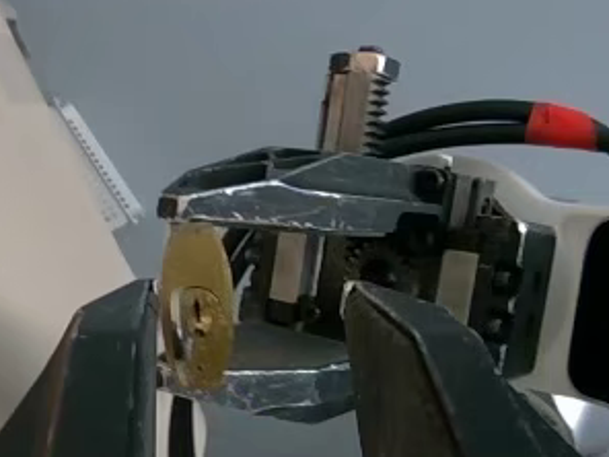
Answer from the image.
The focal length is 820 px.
Prompt: Check which of pixel (x=381, y=219) and pixel (x=599, y=143) is farther from the camera.
(a) pixel (x=599, y=143)
(b) pixel (x=381, y=219)
Response: (a)

Prompt: Check which of pixel (x=461, y=404) and pixel (x=492, y=254) is farther from the camera.
(a) pixel (x=492, y=254)
(b) pixel (x=461, y=404)
Response: (a)

Prompt: Could you tell me how far apart pixel (x=461, y=404) and pixel (x=453, y=211) really are?
(a) 12 cm
(b) 6 cm
Response: (a)

Prompt: Estimate depth: pixel (x=453, y=211).
(a) 31 cm
(b) 19 cm
Response: (b)

Prompt: I want to know how far pixel (x=431, y=202) is from the camera.
(a) 75 cm
(b) 38 cm
(c) 19 cm
(d) 10 cm
Response: (c)

Prompt: I'd like the distance from the camera to pixel (x=529, y=270).
(a) 32 cm
(b) 19 cm
(c) 53 cm
(d) 11 cm
Response: (b)

Prompt: What is the true 3D distance from pixel (x=431, y=202) to pixel (x=381, y=219), in centimetres? No need to be exact.
Response: 2 cm

